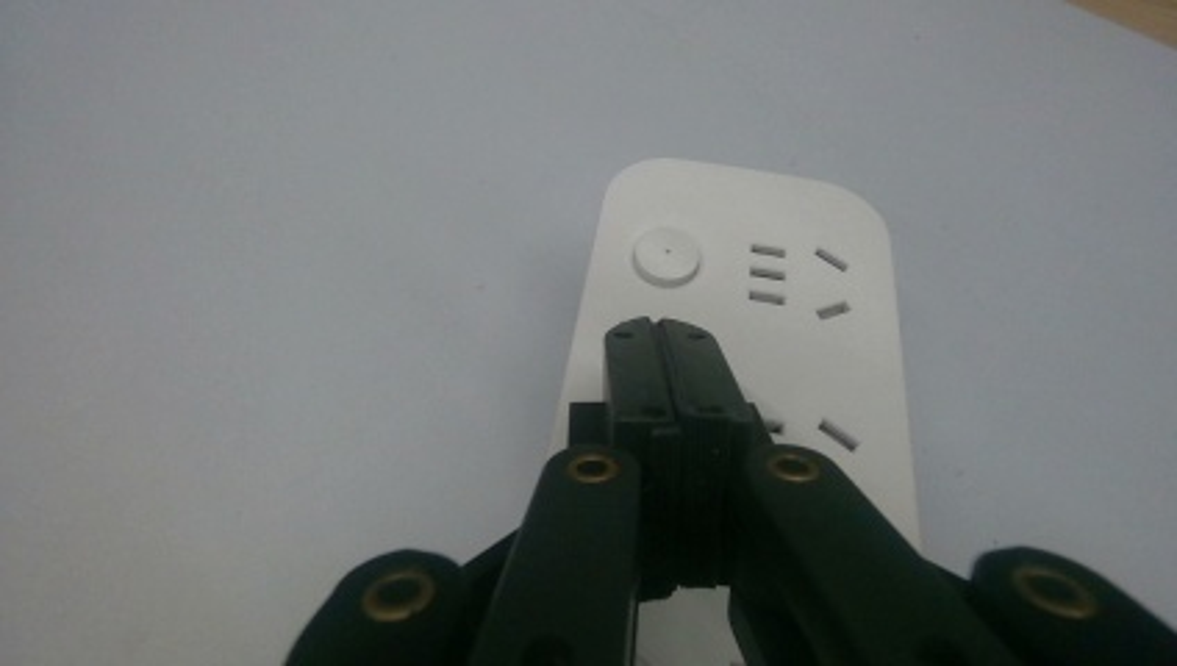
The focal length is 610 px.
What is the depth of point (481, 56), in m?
0.210
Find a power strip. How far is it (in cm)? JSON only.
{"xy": [737, 251], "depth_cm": 13.2}
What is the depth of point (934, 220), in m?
0.183
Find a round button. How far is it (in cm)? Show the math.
Location: (667, 256)
Edge pixels: (644, 235), (687, 278)
Span in the image = √((687 − 644)² + (278 − 235)²) = 61 px
Physical span ≈ 1.4 cm
Distance from the camera = focal length × physical span / span in the image = 610 × 1.4 / 61 = 14.0 cm
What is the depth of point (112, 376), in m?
0.145
